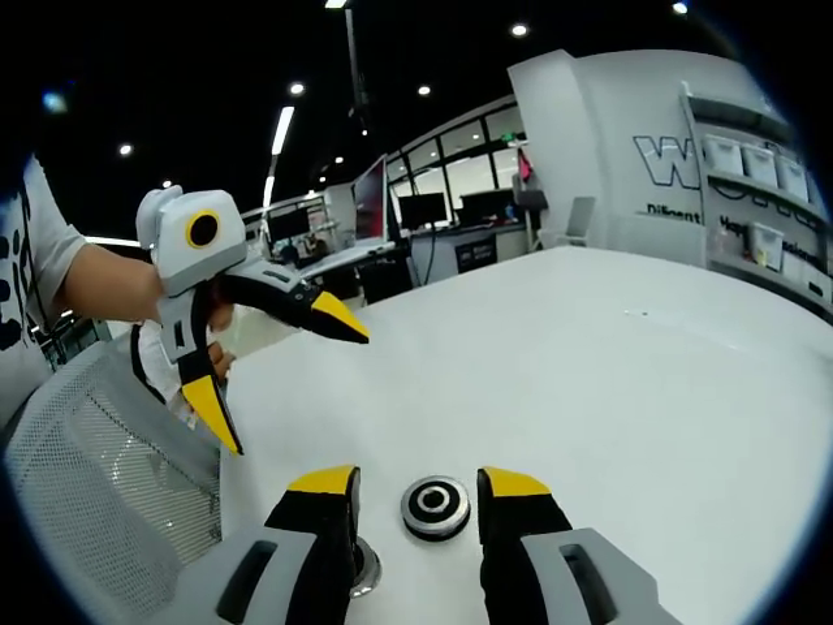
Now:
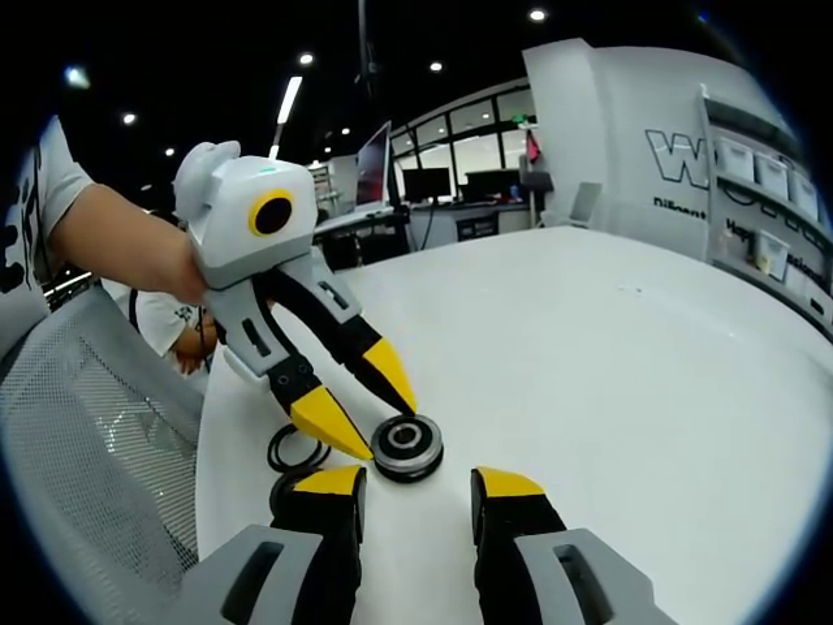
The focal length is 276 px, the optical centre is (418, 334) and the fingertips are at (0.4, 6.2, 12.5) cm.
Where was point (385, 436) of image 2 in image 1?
[415, 500]
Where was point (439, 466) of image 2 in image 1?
[466, 523]
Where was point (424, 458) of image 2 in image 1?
[453, 520]
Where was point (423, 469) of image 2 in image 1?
[452, 529]
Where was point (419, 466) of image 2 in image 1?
[448, 528]
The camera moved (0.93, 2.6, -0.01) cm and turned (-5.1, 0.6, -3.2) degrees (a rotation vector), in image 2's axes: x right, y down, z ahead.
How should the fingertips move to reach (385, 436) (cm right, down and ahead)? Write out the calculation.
In image 1: (415, 500)
Lens distortion: too large to triangulate
Estimated depth ≈ 15.3 cm
Right of the camera ≈ -1.9 cm
Down from the camera ≈ 6.0 cm
Offset = (right, down, depth) - fingertips = (-1.9, 6.0, 15.3) - (0.4, 6.2, 12.5) = (-2.3, -0.2, 2.8) cm
If I closed now, would that point be between the fingertips? no
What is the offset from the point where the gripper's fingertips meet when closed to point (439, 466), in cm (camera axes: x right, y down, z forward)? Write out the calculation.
In image 1: (466, 523)
Lens distortion: too large to triangulate
Estimated depth ≈ 15.0 cm
Right of the camera ≈ 1.2 cm
Down from the camera ≈ 7.8 cm
Offset = (right, down, depth) - fingertips = (1.2, 7.8, 15.0) - (0.4, 6.2, 12.5) = (0.8, 1.6, 2.5) cm
If I closed now, would that point be between the fingertips? no
